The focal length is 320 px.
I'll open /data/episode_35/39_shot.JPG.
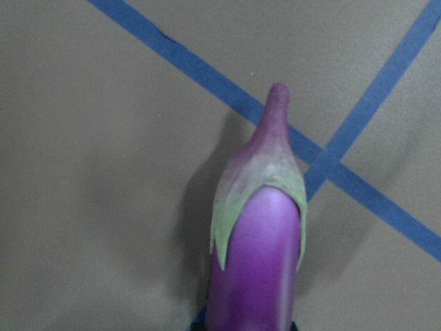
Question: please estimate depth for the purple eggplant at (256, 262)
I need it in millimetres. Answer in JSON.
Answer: {"value_mm": 113}

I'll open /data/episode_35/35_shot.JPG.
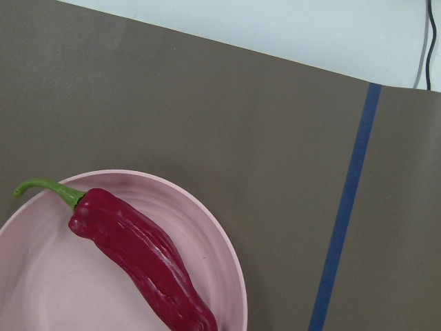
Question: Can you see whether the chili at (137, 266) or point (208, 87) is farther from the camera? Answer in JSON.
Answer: {"value": "point (208, 87)"}

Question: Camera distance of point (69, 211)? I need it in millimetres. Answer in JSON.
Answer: {"value_mm": 253}

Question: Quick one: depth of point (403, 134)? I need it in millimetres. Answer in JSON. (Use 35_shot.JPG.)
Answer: {"value_mm": 262}

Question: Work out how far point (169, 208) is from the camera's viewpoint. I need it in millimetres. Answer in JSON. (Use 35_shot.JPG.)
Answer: {"value_mm": 248}

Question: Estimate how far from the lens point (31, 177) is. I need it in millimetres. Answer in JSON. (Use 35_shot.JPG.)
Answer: {"value_mm": 274}

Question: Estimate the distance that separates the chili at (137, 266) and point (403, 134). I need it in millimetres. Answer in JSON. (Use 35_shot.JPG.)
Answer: {"value_mm": 230}

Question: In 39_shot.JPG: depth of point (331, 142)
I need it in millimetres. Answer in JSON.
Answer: {"value_mm": 152}

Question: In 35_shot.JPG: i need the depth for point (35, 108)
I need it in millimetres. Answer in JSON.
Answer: {"value_mm": 287}

